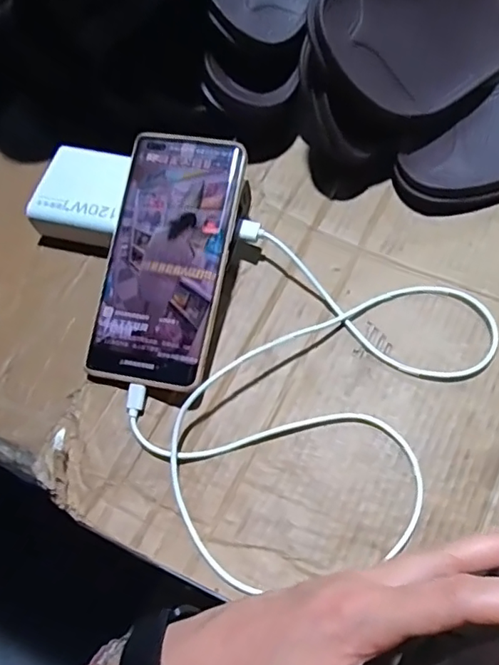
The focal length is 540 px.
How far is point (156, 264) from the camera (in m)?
0.344
